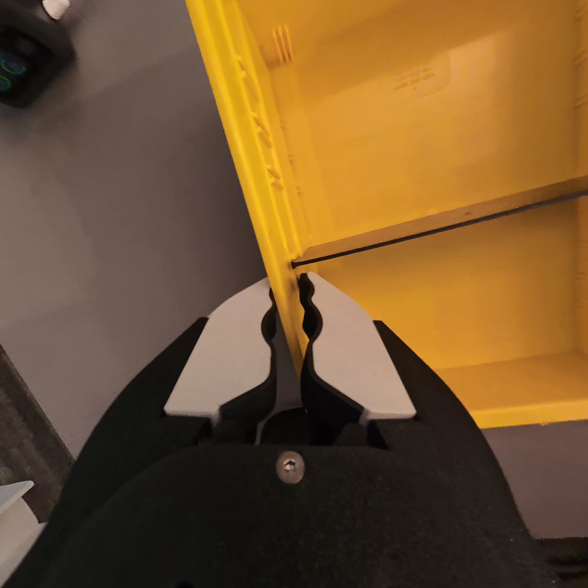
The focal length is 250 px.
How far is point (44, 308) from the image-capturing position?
0.847ft

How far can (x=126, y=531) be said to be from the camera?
41 mm

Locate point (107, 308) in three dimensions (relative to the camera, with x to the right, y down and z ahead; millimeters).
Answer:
(-187, 15, 248)

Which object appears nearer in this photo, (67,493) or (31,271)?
(67,493)

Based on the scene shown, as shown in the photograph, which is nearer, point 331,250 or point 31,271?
point 331,250

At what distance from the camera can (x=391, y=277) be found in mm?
202

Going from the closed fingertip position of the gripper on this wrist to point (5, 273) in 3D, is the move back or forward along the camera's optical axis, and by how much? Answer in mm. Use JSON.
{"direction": "forward", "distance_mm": 108}

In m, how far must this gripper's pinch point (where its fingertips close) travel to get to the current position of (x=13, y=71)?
0.25

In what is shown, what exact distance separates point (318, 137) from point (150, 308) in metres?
0.21

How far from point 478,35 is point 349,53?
79mm

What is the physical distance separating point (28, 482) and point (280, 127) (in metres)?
2.51

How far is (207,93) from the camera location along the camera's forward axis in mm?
184

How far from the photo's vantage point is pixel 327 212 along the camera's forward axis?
0.19m

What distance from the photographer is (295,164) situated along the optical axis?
186 mm

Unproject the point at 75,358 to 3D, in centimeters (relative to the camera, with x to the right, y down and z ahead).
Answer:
(-24.0, 7.1, 27.1)

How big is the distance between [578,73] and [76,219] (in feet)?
1.27

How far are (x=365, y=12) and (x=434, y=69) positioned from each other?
0.06 meters

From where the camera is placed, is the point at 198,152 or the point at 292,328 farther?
the point at 198,152

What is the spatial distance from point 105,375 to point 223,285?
18.0 cm

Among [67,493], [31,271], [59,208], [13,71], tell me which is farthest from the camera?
[31,271]

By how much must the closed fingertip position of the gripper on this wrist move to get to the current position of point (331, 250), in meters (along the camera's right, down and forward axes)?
(0.025, -0.019, 0.013)

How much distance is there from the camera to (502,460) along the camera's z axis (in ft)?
0.77

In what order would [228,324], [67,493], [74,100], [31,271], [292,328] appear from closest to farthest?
[67,493] < [228,324] < [292,328] < [74,100] < [31,271]

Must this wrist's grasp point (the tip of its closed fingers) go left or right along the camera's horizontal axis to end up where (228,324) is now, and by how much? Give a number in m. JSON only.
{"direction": "left", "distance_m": 0.023}

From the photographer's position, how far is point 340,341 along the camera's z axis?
0.279 feet

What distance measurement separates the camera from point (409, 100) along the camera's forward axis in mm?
167

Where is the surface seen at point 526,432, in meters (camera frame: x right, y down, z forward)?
(0.211, 0.126, 0.223)
